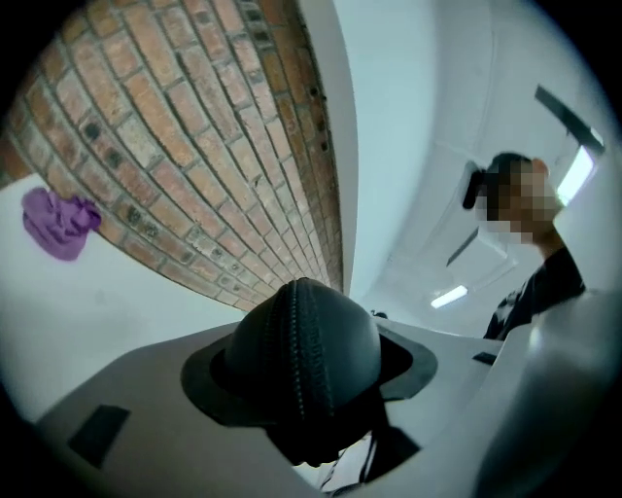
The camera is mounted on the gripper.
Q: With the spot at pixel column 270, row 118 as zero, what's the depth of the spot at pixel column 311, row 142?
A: 12.8 centimetres.
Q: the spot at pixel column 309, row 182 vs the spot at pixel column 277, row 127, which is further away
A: The spot at pixel column 309, row 182.
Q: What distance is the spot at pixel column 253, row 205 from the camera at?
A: 42.1 centimetres.
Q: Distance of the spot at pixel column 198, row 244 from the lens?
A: 35.4 centimetres.
